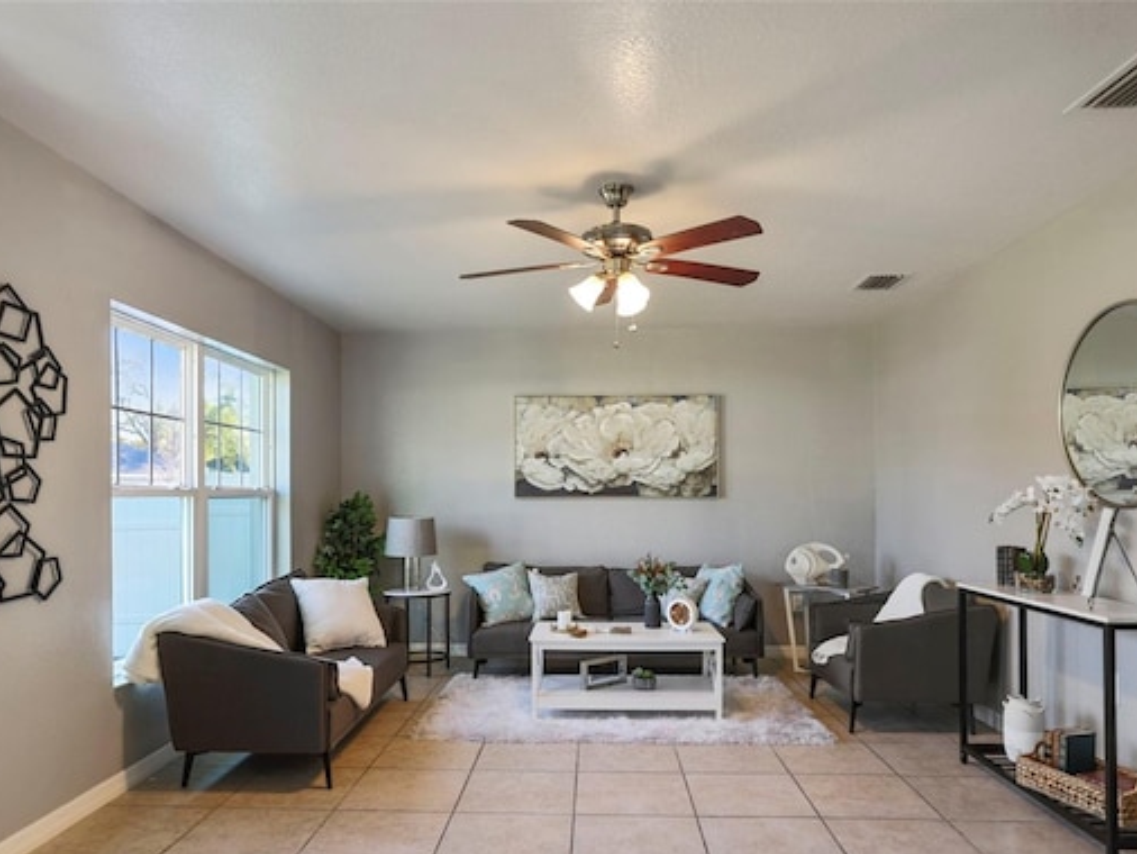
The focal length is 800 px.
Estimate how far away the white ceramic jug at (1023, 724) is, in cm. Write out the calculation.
Edge pixels: (1014, 694), (1017, 762)
True size ≈ 30.0 cm
Size in the image = √((1017 − 1014)² + (762 − 694)²) = 68 px
Distance = focal length × true size / size in the image = 800 × 30.0 / 68 = 352.9 cm
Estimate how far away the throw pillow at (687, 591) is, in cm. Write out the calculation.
Edge pixels: (661, 597), (707, 588)
True size ≈ 33.3 cm
Size in the image = √((707 − 661)² + (597 − 588)²) = 47 px
Distance = focal length × true size / size in the image = 800 × 33.3 / 47 = 566.8 cm
